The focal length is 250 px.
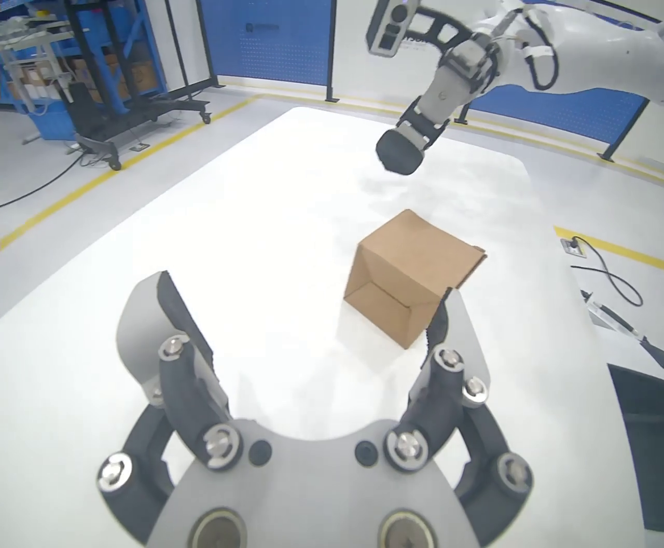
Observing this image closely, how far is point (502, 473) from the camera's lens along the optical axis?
0.185ft

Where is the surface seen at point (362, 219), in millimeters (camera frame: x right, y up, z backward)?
(66, 86, -361)

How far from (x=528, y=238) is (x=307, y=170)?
1.223ft

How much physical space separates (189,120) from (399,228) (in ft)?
9.237

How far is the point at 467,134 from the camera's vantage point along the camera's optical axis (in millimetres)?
2333

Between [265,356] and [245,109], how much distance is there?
117.26 inches

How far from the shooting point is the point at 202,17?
2.532m

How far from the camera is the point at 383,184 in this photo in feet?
1.412

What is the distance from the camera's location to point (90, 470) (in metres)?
0.150

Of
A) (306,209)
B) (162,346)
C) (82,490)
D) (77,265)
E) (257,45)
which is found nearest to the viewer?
(162,346)

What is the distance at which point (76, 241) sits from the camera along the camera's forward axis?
1178 mm

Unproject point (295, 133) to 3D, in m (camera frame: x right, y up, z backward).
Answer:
(-0.049, 0.327, -0.552)

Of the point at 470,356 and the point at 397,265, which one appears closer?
the point at 470,356

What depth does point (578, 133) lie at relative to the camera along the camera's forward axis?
2260 mm

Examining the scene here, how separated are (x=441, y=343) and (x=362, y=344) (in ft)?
0.471

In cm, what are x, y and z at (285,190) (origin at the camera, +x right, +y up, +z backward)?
(-5.1, 14.1, -39.6)

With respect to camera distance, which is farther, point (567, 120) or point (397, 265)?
point (567, 120)

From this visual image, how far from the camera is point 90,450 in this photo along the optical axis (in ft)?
0.516

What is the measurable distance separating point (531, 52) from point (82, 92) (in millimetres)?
2406

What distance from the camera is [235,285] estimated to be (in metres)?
0.265

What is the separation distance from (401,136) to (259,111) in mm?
2739

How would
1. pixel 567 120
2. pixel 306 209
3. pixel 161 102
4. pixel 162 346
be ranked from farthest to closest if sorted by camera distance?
pixel 567 120 > pixel 161 102 > pixel 306 209 > pixel 162 346

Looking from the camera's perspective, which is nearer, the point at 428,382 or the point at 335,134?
the point at 428,382
